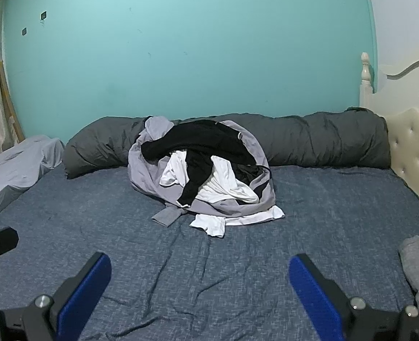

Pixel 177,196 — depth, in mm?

The estimated depth of pixel 177,196 from the camera is 770 mm.

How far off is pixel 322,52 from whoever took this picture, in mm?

Relative to the camera, pixel 322,52 sits at a depth of 1013 mm.

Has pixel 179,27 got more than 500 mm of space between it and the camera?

yes

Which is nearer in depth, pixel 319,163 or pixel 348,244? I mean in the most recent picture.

Of pixel 319,163 and pixel 348,244, nearest the camera position is pixel 348,244.

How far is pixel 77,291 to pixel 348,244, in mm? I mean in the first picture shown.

The 3D distance between pixel 77,291 and pixel 348,244 comes to 660 mm.

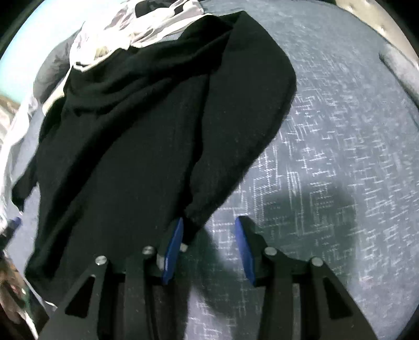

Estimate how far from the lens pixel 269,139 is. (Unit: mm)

The estimated depth of pixel 269,139 from the camera is 123 mm.

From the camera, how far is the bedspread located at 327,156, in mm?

The scene depth at the bedspread located at 327,156 is 105 mm.

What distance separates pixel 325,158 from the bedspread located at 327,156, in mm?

Pixel 325,158 and the bedspread located at 327,156 are 3 mm apart.

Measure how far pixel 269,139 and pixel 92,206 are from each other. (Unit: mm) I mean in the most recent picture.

The estimated distance from pixel 92,206 to pixel 269,139 is 200 mm.

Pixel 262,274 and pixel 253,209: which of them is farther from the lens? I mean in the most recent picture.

Out of pixel 262,274 and pixel 253,209, the one further from the camera is pixel 253,209.

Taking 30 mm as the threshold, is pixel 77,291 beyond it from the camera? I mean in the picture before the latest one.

yes

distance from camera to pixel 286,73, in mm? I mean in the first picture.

Seen from the camera, pixel 286,73 lies at a depth of 1117 mm.

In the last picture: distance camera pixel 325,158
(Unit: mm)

Seen from the camera, pixel 325,158 lies at a depth of 106 mm.

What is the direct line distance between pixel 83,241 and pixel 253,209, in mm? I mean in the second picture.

The estimated distance from pixel 253,209 to pixel 83,241 is 195 mm.

